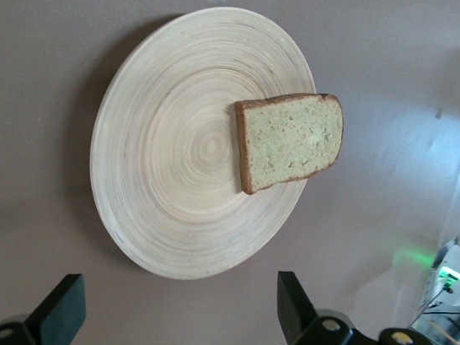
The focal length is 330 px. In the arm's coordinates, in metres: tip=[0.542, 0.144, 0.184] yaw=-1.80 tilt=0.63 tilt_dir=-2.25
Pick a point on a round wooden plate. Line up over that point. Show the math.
Round wooden plate: at (175, 210)
Spot straight below the gripper: (95, 181)
Error right in the image ~ 0.088 m
Error up in the image ~ -0.069 m
Image right, in the arm's axes = (cos(yaw), sin(yaw)) = (cos(-1.80), sin(-1.80)) = (-0.227, -0.974)
Image up, in the arm's axes = (-sin(yaw), cos(yaw)) = (0.974, -0.227)
Move = error right * image right + error up * image up = 0.088 * (-0.227, -0.974) + (-0.069) * (0.974, -0.227) = (-0.087, -0.070) m
New position = tip + move = (0.542, 0.144) + (-0.087, -0.070) = (0.455, 0.074) m
Distance to move = sqrt((-0.087)**2 + (-0.070)**2) = 0.112 m
Lined up before the move (within 0.02 m)? 0.112 >= 0.02, so no
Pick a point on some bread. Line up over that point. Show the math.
Bread: at (289, 134)
Spot straight below the gripper: (95, 181)
Error right in the image ~ 0.238 m
Error up in the image ~ -0.001 m
Image right, in the arm's axes = (cos(yaw), sin(yaw)) = (cos(-1.80), sin(-1.80)) = (-0.227, -0.974)
Image up, in the arm's axes = (-sin(yaw), cos(yaw)) = (0.974, -0.227)
Move = error right * image right + error up * image up = 0.238 * (-0.227, -0.974) + (-0.001) * (0.974, -0.227) = (-0.055, -0.232) m
New position = tip + move = (0.542, 0.144) + (-0.055, -0.232) = (0.487, -0.088) m
Distance to move = sqrt((-0.055)**2 + (-0.232)**2) = 0.238 m
Lined up before the move (within 0.02 m)? 0.238 >= 0.02, so no
